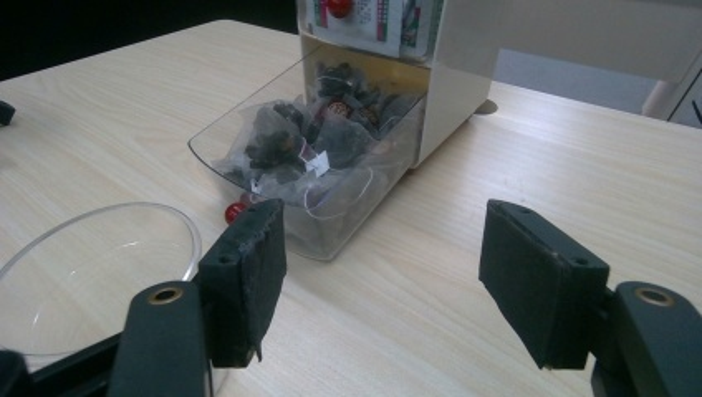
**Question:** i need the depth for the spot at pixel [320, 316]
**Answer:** Roughly 217 mm from the viewpoint.

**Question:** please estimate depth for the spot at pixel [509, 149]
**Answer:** Close to 353 mm.

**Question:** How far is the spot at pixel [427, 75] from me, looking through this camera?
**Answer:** 262 mm or so.

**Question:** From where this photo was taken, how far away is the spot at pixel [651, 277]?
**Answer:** Estimated at 240 mm.

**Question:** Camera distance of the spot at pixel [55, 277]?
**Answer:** About 148 mm.

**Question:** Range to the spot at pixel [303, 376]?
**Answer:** It's roughly 191 mm from the lens.

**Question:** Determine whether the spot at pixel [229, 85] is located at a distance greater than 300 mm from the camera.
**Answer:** yes

